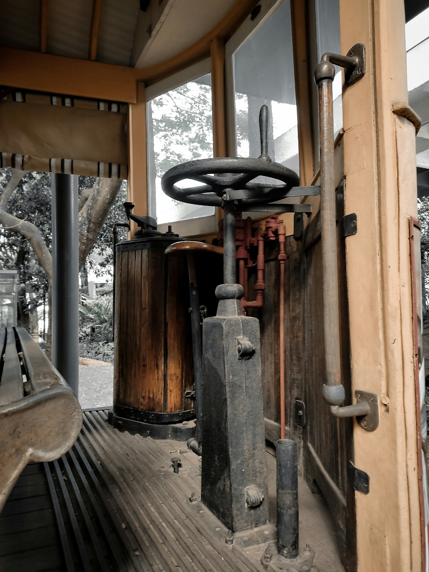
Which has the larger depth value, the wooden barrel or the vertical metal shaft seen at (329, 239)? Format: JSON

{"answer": "wooden barrel"}

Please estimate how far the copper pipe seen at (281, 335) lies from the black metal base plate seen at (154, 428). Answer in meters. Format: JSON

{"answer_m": 1.04}

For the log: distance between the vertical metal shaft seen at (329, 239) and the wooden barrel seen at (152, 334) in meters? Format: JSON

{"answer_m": 1.42}

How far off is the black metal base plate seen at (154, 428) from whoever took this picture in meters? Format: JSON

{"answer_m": 2.42}

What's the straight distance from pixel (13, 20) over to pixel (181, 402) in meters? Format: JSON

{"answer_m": 2.19}

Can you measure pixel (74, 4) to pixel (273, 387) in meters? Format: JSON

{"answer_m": 2.23}

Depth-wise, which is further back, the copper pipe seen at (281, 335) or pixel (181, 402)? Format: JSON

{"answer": "pixel (181, 402)"}

